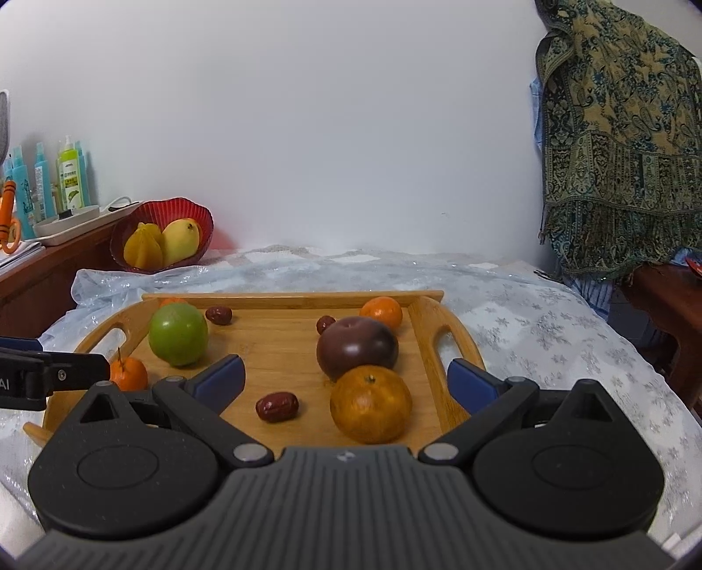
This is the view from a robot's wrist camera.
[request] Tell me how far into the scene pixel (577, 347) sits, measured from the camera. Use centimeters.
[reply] About 29.9 centimeters.
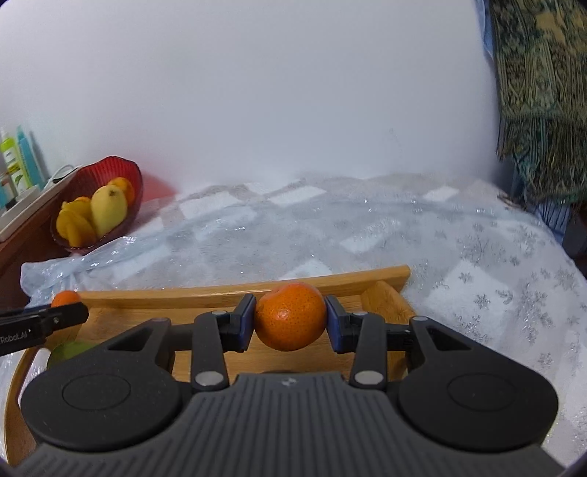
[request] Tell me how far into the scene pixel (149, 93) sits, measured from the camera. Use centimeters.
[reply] About 44.3 centimeters.
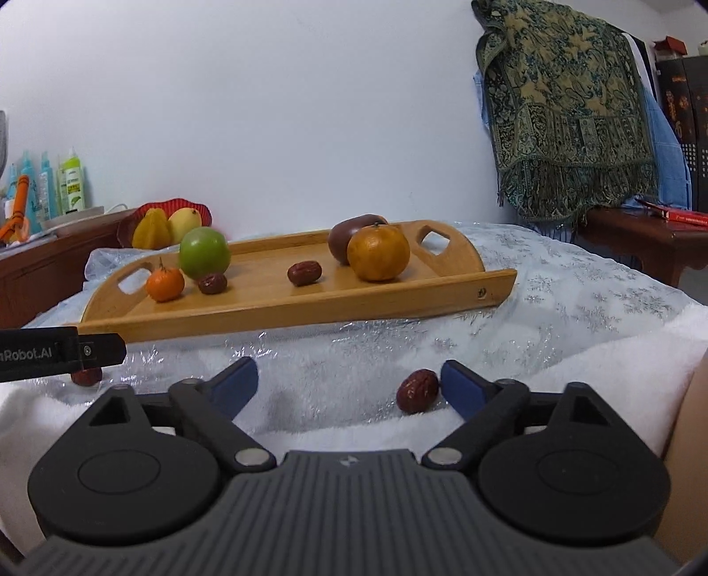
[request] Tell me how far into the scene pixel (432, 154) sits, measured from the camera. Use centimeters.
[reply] About 75.6 centimeters.
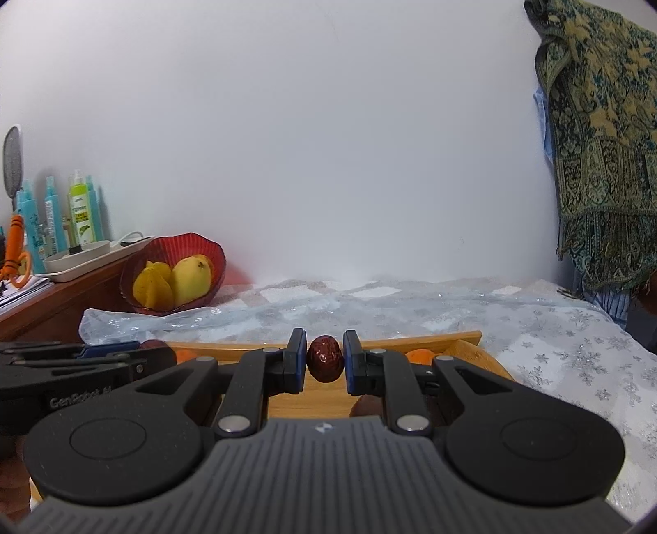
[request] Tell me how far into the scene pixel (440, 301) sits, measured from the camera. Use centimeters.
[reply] About 44.2 centimeters.
